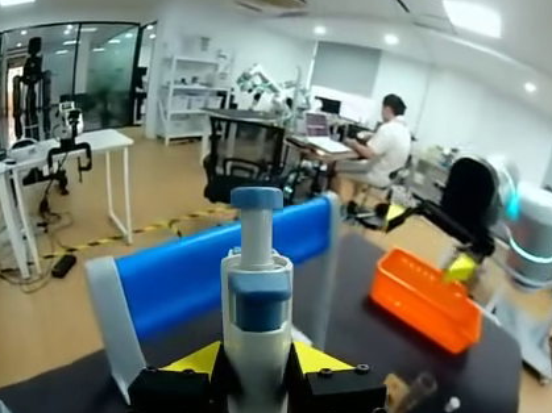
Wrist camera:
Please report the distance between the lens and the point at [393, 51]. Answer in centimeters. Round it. I'd say 465 cm.
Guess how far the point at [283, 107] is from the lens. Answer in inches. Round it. That's 108 in.
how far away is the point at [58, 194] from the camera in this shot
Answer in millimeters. Close to 2209 mm.
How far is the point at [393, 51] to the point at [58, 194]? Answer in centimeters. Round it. About 596 cm.
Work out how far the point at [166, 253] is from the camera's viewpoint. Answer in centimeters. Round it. Looks like 20 cm.
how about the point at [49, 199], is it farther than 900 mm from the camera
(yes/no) Yes
